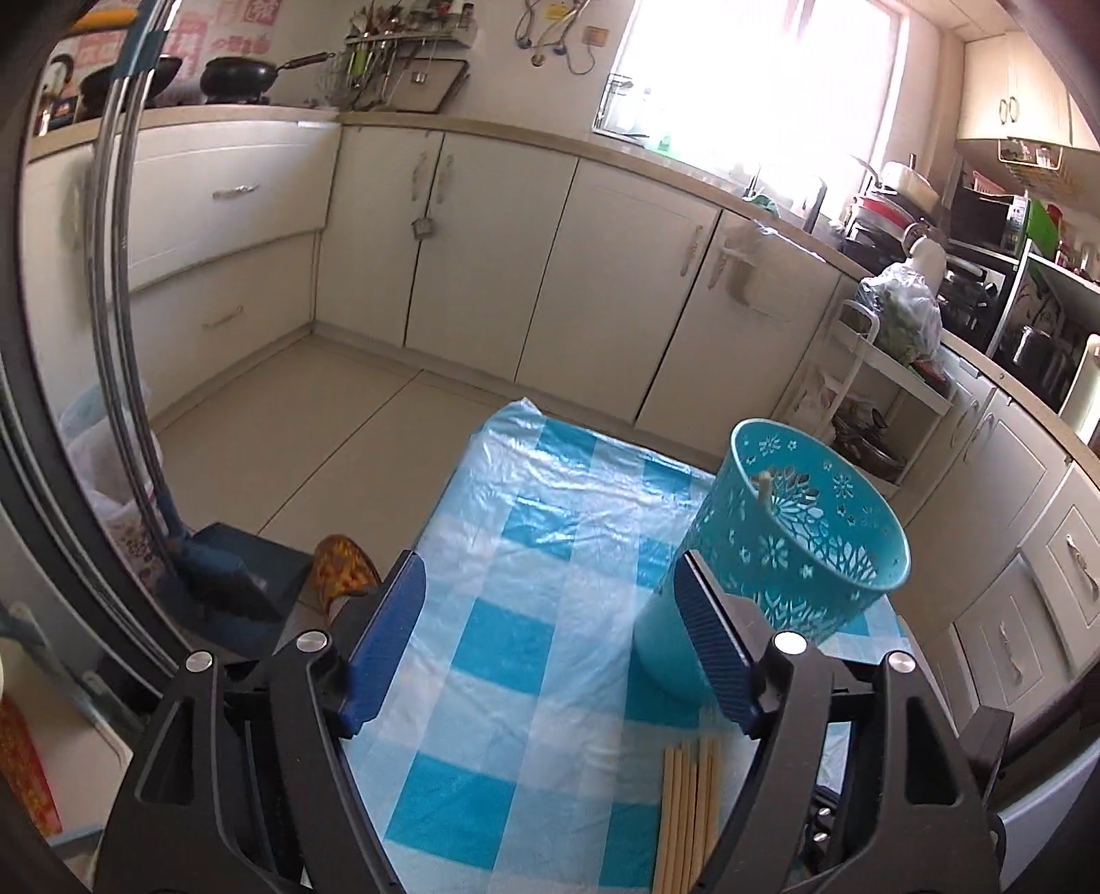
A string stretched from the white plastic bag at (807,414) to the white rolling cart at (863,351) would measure 23.2 cm.
